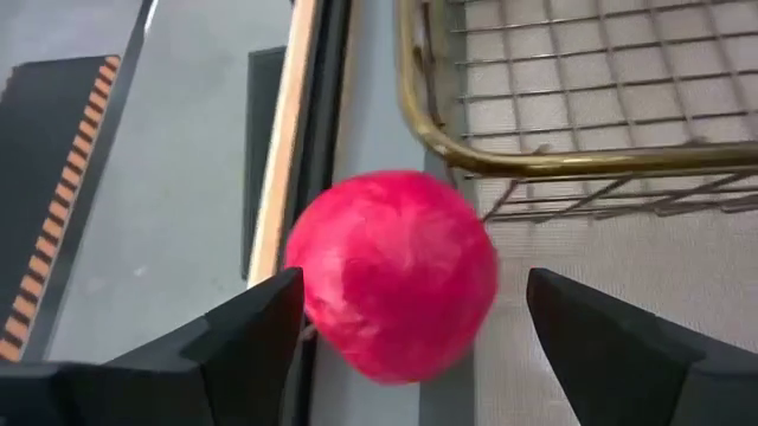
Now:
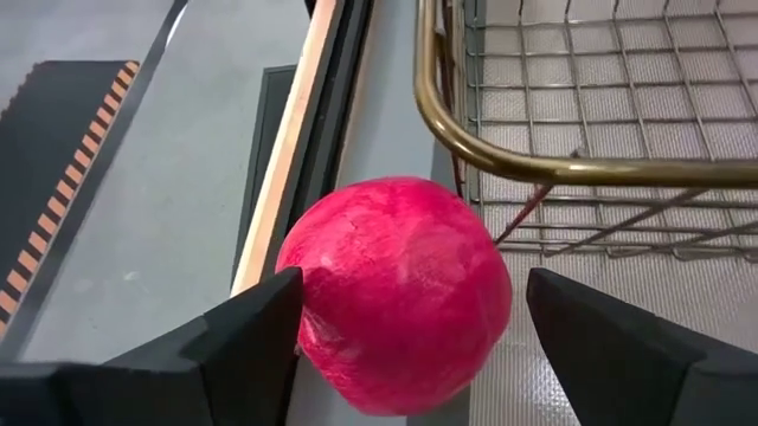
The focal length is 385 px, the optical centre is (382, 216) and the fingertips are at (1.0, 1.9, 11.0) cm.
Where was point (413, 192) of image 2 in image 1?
[410, 184]
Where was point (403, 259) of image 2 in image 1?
[404, 246]
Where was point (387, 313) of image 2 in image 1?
[396, 294]
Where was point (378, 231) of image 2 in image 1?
[379, 223]
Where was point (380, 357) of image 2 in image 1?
[393, 334]
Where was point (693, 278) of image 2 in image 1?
[674, 231]
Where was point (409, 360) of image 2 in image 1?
[418, 333]
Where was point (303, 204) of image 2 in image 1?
[306, 196]
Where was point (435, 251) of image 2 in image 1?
[434, 235]
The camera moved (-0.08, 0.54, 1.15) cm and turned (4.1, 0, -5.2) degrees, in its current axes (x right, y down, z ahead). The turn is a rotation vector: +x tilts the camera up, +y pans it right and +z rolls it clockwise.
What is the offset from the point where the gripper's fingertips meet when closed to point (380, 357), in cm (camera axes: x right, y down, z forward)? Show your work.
In image 1: (393, 334)
Lens distortion: small
Without the rotation = (393, 334) rotated by (-4.1, 0, 5.2) degrees = (381, 365)
Parallax in y = 365 - 357 = 8 px, too small to triangulate
Depth by eye ≈ 10.4 cm
Right of the camera = (x - centre x) * depth / focal length = (380 - 382) * 10.4 / 385 = -0.1 cm
Down from the camera = (y - centre y) * depth / focal length = (357 - 216) * 10.4 / 385 = 3.8 cm
Offset = (right, down, depth) - fingertips = (-0.1, 3.8, 10.4) - (1.0, 1.9, 11.0) = (-1.1, 1.9, -0.6) cm
Between the fingers? maybe
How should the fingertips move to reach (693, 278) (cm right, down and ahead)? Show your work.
In image 1: (674, 231)
Lens distortion: small
Without the rotation = (674, 231) rotated by (-4.1, 0, 5.2) degrees = (672, 285)
Parallax in x = 672 - 693 = -21 px
Pixels from centre = 672 - 382 = 290 px
Depth = (focal length * move right - pixels from centre * move ahead) / parallax = (385 * (-0.08) - 290 * 1.15) / (-21) = (-30.8 - 333.5) / (-21) = -364.3 / (-21) = 17.3 cm
Right of the camera ≈ 14.2 cm
Down from the camera ≈ 2.9 cm
Offset = (right, down, depth) - fingertips = (14.2, 2.9, 17.3) - (1.0, 1.9, 11.0) = (13.2, 1.0, 6.3) cm
Between the fingers? no
